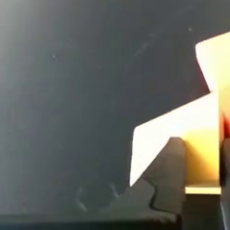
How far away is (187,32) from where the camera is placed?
135 millimetres

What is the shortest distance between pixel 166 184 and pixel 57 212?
7.1 centimetres

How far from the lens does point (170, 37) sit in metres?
0.136

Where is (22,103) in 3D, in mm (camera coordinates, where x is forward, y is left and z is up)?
(148, 40, 5)

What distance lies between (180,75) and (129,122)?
29 millimetres

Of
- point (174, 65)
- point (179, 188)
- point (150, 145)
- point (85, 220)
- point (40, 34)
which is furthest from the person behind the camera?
point (40, 34)

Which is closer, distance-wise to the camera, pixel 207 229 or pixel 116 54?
pixel 207 229

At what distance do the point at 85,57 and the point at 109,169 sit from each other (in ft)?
0.172

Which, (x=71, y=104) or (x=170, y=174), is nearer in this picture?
(x=170, y=174)

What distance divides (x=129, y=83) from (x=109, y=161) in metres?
0.034

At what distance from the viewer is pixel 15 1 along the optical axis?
166 mm

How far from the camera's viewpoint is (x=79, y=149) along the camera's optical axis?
0.439 ft

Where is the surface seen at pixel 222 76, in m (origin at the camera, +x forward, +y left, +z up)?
(0.112, -0.041, 0.014)

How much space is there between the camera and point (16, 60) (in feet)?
0.510

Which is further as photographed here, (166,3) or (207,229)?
(166,3)

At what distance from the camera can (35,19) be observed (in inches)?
6.27

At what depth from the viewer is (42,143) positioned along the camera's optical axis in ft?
0.457

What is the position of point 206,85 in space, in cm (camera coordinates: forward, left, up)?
(12.5, -3.8, 1.2)

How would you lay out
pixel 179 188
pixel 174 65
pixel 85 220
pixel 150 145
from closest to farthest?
pixel 85 220 → pixel 179 188 → pixel 150 145 → pixel 174 65

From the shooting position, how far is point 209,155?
0.309ft

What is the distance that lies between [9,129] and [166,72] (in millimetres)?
72

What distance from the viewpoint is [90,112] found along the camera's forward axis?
13.7 cm

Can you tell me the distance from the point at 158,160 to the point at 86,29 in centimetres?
8.7
